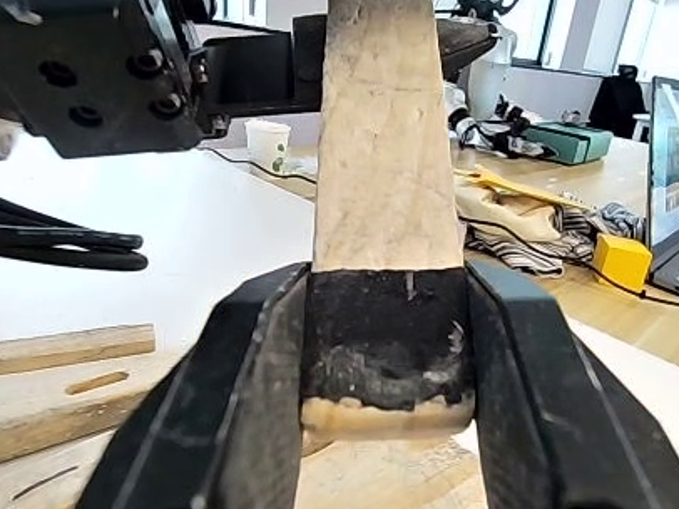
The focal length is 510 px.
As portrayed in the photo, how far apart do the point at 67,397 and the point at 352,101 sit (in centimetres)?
24.9

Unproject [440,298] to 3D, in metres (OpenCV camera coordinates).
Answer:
(0.019, 0.008, 0.091)

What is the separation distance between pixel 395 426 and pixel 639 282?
57.2cm

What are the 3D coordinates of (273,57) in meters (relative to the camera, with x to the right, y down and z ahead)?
(-0.021, -0.062, 0.163)

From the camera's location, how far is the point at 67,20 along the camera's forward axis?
10.8cm

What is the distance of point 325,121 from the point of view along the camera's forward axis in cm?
11.8

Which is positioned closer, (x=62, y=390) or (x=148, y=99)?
(x=148, y=99)

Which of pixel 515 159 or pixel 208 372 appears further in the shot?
pixel 515 159

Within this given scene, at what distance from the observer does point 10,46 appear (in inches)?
4.48

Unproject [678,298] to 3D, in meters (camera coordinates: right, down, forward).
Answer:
(0.389, 0.051, 0.555)

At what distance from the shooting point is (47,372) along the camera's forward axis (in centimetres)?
33.1

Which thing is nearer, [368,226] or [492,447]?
[492,447]

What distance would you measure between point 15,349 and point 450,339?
335 millimetres

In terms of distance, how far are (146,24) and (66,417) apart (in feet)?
0.762

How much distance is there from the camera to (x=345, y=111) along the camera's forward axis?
0.118m

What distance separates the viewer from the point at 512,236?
587 mm

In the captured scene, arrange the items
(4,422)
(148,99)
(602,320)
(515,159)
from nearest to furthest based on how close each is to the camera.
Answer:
(148,99)
(4,422)
(602,320)
(515,159)

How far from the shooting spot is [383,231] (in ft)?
0.329

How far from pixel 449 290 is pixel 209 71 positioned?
10.9 centimetres

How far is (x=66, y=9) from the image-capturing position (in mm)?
107

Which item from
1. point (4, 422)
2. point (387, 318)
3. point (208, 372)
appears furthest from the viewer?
point (4, 422)

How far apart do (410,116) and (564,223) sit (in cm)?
63.1

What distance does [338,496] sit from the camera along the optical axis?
22.7 cm
